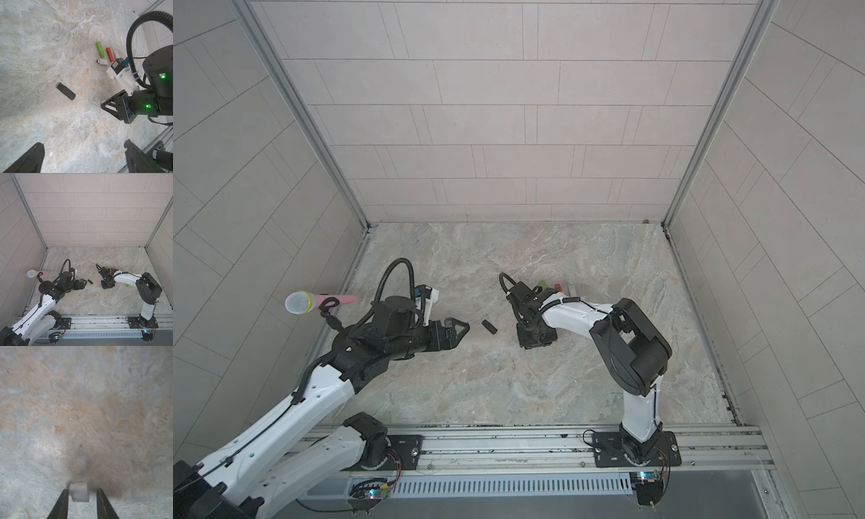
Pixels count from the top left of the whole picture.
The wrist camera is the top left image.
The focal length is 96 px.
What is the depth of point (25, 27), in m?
0.23
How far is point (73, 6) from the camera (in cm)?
32.4
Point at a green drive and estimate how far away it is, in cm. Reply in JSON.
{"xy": [100, 49], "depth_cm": 35.4}
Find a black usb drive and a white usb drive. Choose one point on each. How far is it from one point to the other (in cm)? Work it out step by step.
Black usb drive: at (66, 91), depth: about 25.2 cm
White usb drive: at (102, 61), depth: about 35.0 cm
Difference across the image: about 15.0 cm
Depth difference = 35.0 - 25.2 = 9.8 cm
Straight-line distance = sqrt(difference across the image^2 + depth difference^2) = sqrt(15.0^2 + 9.8^2) = 17.9 cm
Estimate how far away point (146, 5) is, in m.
0.61
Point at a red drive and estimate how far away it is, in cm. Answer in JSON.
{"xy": [109, 54], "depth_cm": 38.2}
